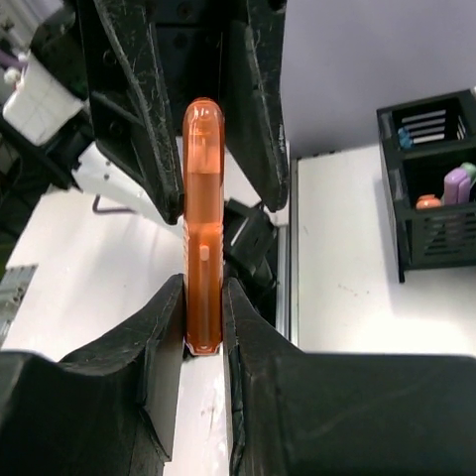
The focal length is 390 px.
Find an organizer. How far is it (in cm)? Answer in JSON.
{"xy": [431, 124], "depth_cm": 49.8}
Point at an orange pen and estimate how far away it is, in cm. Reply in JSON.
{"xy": [204, 118], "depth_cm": 11.9}
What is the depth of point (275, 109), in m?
0.14
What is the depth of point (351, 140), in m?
0.69
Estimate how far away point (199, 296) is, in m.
0.13
